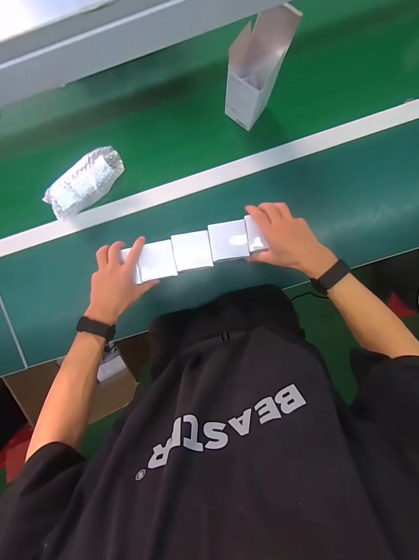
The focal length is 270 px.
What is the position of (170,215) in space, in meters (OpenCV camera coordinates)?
(-0.113, -0.185, 0.776)

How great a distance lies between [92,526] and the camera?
22.2 centimetres

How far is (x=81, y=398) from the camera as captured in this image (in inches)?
15.91

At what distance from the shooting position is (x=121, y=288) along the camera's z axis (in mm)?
486

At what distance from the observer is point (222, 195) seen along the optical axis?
78.0 centimetres

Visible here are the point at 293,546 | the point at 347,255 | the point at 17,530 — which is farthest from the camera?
the point at 347,255

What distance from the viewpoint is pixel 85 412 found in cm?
41.3

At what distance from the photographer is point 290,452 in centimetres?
22.4

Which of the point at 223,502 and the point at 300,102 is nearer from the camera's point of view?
the point at 223,502

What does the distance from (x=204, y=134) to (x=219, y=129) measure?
0.143 ft

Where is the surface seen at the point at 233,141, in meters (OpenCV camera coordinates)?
(0.065, -0.379, 0.741)

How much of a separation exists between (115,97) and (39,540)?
832 mm

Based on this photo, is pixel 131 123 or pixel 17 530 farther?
pixel 131 123

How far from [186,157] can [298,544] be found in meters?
0.815

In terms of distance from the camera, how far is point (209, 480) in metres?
0.223

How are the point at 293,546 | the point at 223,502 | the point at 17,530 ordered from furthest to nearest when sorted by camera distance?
1. the point at 17,530
2. the point at 223,502
3. the point at 293,546

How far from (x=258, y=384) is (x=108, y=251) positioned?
1.171 ft

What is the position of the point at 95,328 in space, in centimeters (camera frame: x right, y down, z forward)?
(-19.1, 8.1, 45.1)

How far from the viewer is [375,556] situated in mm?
162

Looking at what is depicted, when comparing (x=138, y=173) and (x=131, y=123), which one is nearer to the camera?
(x=131, y=123)

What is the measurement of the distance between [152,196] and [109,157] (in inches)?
5.26

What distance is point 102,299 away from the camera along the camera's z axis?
0.483m

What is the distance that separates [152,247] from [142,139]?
0.397 m
